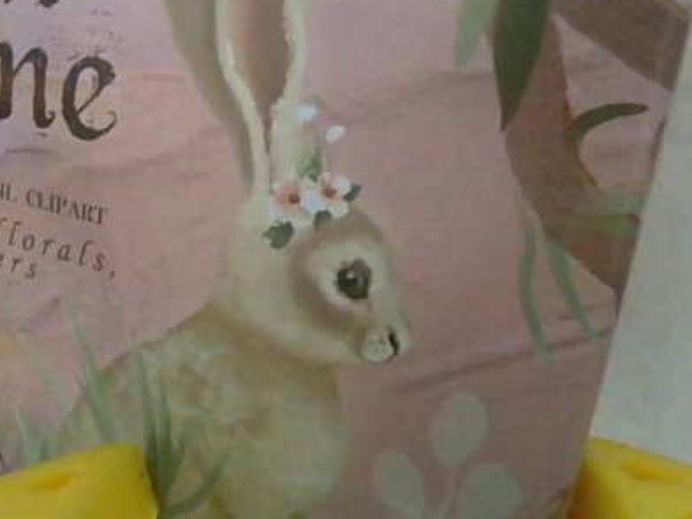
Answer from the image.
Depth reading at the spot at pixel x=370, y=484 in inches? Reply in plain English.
3.5 in.
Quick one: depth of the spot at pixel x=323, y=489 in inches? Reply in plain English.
3.5 in from the camera.
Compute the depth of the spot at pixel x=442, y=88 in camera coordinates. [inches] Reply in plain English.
3.0 in from the camera.
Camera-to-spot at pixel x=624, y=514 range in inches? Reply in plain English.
2.9 in.
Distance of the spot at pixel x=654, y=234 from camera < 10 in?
yep
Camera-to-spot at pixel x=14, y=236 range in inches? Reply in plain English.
The camera is 3.8 in from the spot at pixel x=14, y=236.
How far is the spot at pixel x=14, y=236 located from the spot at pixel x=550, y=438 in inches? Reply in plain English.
Close to 3.0 in.
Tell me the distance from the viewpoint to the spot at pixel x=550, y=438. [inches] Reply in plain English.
Its depth is about 3.2 in.
